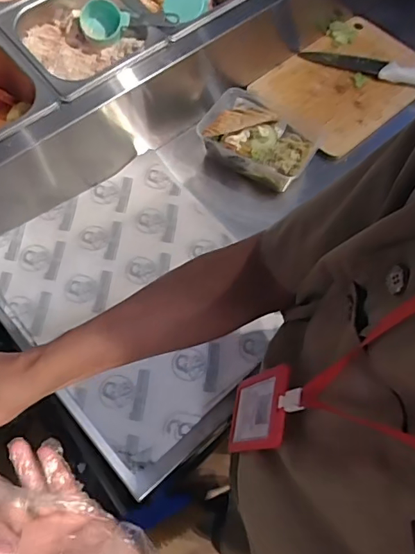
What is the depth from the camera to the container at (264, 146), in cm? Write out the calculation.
Edge pixels: (211, 108), (298, 176)
Real size across the line of sight ~ 17.1 cm
Apparent size = sqrt((298 - 211)**2 + (176 - 108)**2) = 110 px
Focal length ~ 490 px
Distance = focal length * real size / apparent size = 490 * 17.1 / 110 = 76.2 cm
